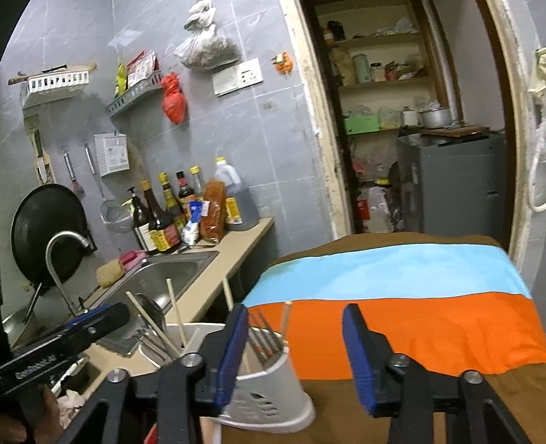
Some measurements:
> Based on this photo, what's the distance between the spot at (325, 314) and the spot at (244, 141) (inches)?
25.3 inches
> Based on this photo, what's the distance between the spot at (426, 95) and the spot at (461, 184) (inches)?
44.3 inches
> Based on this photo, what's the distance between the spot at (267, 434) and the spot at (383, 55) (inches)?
89.2 inches
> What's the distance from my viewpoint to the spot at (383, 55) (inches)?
63.3 inches
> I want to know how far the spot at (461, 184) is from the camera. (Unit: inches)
37.5 inches
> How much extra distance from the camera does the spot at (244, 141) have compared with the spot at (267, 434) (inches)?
24.3 inches
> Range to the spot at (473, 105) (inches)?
43.8 inches
